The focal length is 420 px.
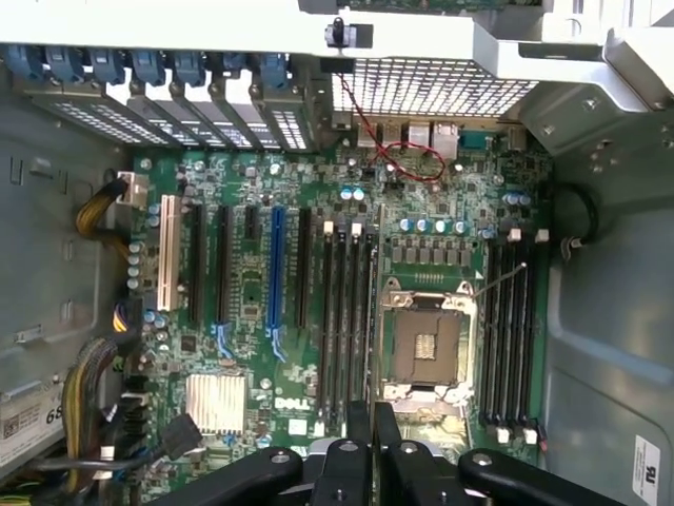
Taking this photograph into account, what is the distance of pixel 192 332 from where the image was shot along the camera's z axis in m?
0.323

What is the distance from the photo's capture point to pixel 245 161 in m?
0.321

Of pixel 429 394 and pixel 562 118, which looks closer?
pixel 562 118

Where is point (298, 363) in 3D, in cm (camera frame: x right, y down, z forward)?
(-2.9, 8.2, 32.3)

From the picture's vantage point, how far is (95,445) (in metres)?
0.254

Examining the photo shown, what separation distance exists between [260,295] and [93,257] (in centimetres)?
12.1

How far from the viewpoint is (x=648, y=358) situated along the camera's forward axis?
0.208 m

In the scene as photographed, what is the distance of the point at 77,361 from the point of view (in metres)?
0.242

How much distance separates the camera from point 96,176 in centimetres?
28.8

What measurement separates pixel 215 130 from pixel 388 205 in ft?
0.445

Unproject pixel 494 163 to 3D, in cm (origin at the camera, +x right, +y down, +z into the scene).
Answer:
(12.2, -7.2, 31.7)

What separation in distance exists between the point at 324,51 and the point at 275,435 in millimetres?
276

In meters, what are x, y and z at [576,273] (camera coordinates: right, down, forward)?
(0.167, 0.011, 0.286)

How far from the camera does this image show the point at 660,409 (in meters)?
0.199

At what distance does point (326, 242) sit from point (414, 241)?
0.067 metres

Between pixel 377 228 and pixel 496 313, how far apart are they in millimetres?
113

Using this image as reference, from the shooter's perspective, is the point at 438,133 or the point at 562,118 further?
the point at 438,133

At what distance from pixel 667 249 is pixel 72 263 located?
337mm

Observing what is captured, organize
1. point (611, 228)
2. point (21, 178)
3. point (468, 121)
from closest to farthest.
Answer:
1. point (21, 178)
2. point (611, 228)
3. point (468, 121)

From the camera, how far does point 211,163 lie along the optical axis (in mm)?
321

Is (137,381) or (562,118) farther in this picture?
(137,381)

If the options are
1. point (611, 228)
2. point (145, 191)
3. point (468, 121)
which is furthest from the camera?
point (145, 191)

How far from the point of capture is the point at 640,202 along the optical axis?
0.218 meters
